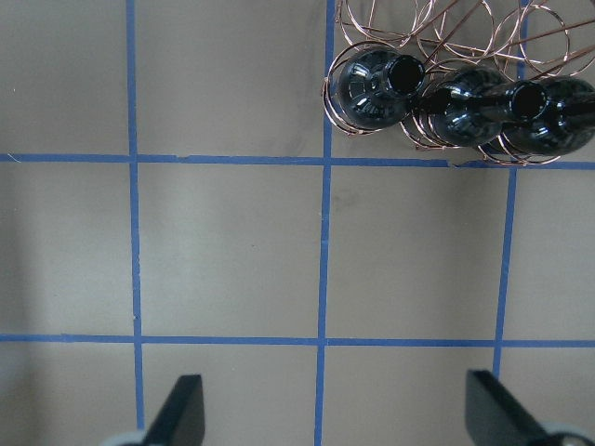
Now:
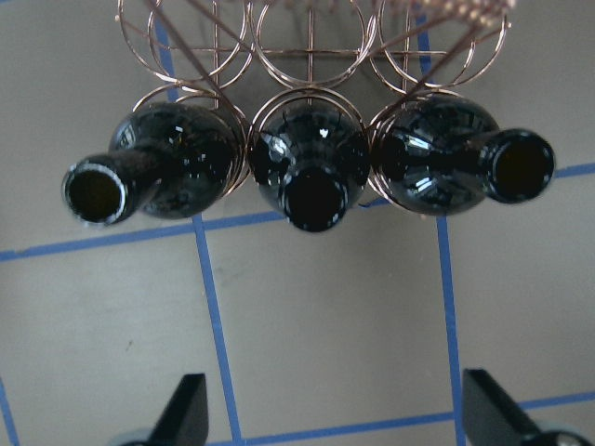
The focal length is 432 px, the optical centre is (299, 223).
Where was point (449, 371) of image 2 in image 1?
[497, 306]
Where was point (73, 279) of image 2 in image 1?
[219, 186]
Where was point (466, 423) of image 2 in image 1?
on the gripper
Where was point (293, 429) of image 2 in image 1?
[367, 336]
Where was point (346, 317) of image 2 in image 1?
[426, 251]
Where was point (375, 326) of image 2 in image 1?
[446, 262]
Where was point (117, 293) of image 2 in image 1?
[252, 203]
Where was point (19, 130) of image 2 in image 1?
[204, 61]
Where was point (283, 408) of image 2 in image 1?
[362, 317]
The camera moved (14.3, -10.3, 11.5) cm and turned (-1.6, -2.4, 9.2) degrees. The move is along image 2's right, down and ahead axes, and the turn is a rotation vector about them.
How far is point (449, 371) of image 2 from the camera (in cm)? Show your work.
Same point in image 1: (497, 306)
Lens distortion: small
Without the rotation = (497, 306) rotated by (1.6, 2.4, -9.2) degrees = (528, 261)
Shift in y = 261 - 371 = -110 px
Pixels from centre = 261 - 223 = 38 px
Depth = (focal length × move down - pixels from centre × move ahead) / shift = (432 × (-10.3) - 38 × 11.5) / (-110) = (-4449.6 - 437) / (-110) = -4886.6 / (-110) = 44.4 cm
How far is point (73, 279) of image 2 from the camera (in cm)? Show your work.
Same point in image 1: (219, 186)
Lens distortion: small
Without the rotation = (219, 186) rotated by (1.6, 2.4, -9.2) degrees = (232, 186)
Shift in x = 232 - 73 = 159 px
Pixels from centre = 232 - 299 = -67 px
Depth = (focal length × move right - pixels from centre × move ahead) / shift = (432 × 14.3 - (-67) × 11.5) / 159 = (6177.6 - (-770.5)) / 159 = 6948.1 / 159 = 43.7 cm
